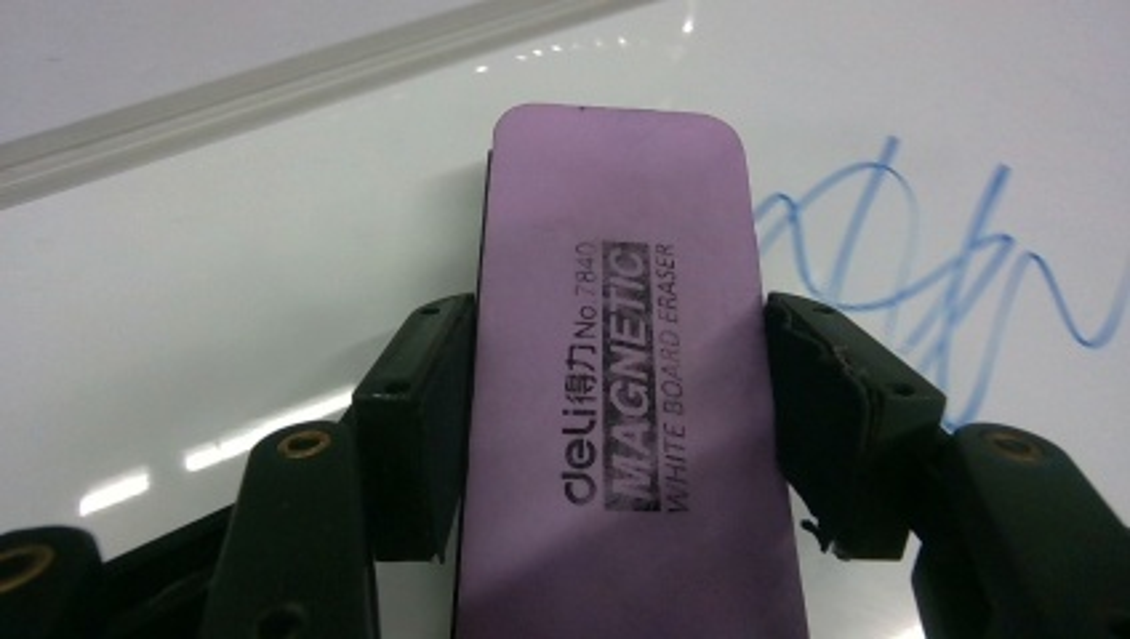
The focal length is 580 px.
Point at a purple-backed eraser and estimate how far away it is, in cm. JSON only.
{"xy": [630, 541], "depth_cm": 7.7}
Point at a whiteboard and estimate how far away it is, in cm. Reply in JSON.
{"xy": [217, 275], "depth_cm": 12.8}
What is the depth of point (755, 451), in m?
0.083
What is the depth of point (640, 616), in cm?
7.3
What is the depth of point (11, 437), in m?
0.112
